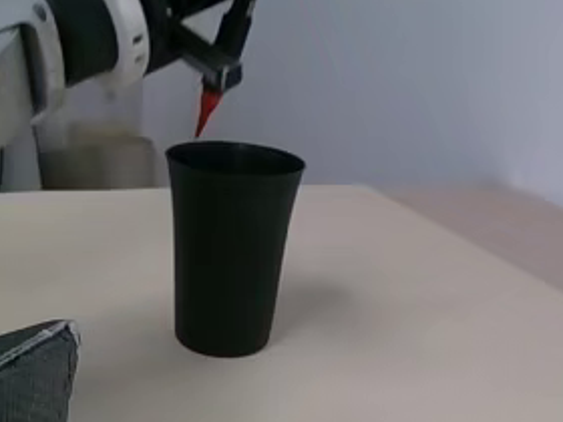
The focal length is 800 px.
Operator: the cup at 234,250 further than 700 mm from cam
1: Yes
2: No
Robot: 2
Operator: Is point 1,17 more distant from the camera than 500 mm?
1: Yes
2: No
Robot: 2
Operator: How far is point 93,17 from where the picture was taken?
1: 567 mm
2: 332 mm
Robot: 2
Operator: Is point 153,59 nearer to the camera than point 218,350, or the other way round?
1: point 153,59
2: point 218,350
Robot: 1
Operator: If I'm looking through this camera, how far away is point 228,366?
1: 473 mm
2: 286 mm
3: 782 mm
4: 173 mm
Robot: 1
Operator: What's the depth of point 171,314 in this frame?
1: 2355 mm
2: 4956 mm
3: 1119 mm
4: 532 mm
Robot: 4
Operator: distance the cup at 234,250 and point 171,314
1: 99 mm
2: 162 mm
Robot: 1
